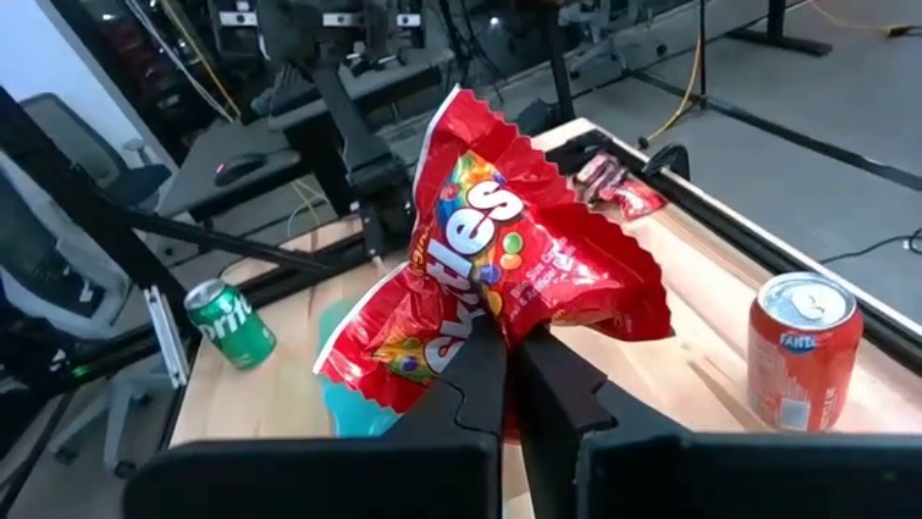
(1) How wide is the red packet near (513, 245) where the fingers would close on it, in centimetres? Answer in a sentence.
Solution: Measured across, the red packet near (513, 245) comes to 3.1 cm.
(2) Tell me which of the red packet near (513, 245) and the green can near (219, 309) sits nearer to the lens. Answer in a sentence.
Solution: Comparing the red packet near (513, 245) and the green can near (219, 309), the smaller distance from the camera belongs to the red packet.
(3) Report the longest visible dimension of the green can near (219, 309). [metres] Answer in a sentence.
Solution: A ruler laid along the green can near (219, 309) would read about 0.129 m.
